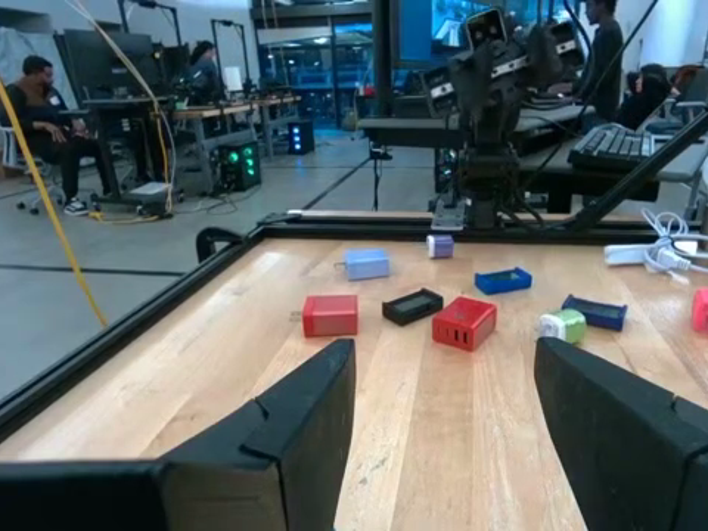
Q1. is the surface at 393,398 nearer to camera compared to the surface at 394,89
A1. Yes.

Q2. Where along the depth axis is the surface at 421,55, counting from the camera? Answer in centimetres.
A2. 114 cm.

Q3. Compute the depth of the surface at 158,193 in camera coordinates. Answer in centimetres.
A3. 425 cm.

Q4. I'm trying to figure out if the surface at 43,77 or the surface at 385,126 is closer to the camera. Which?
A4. The surface at 385,126.

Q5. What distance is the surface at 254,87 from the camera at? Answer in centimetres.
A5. 530 cm.

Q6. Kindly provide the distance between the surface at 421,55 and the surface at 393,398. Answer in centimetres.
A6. 98 cm.

